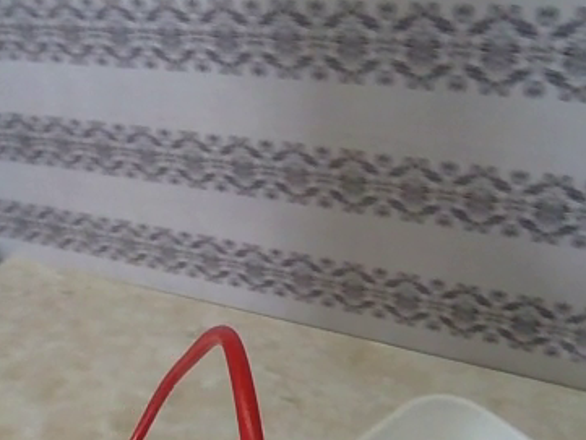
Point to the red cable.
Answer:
(239, 380)

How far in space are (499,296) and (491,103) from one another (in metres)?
0.20

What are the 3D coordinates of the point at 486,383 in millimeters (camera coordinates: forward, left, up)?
(668, -202, -172)

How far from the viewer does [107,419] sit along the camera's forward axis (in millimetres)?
657

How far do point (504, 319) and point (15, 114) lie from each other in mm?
601

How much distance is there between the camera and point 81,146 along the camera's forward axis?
2.451 feet

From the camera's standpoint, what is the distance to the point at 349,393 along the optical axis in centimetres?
66.8

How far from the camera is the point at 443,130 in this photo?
1.875 feet

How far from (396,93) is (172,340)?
39.0 cm

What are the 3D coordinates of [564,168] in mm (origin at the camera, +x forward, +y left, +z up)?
(547, -223, 42)

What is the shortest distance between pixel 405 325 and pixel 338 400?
11.2 cm

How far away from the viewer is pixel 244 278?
0.76 metres

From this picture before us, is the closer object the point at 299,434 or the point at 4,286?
the point at 299,434

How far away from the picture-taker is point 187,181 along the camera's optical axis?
0.71 metres

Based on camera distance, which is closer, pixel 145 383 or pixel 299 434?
pixel 299 434

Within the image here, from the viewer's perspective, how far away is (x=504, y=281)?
62.6 cm

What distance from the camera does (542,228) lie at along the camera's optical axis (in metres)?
0.58

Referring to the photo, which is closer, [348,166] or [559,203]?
[559,203]
